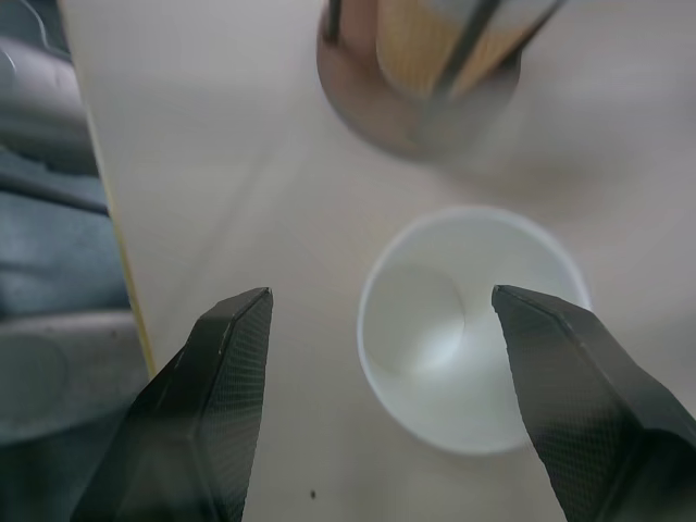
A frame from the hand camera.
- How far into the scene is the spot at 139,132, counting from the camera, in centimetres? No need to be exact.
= 21
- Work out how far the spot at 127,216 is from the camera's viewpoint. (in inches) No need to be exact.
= 8
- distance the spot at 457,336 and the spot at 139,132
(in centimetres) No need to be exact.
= 18
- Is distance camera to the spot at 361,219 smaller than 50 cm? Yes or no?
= Yes.
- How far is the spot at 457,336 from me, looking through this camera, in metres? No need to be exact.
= 0.21
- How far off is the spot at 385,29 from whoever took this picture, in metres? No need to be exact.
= 0.19
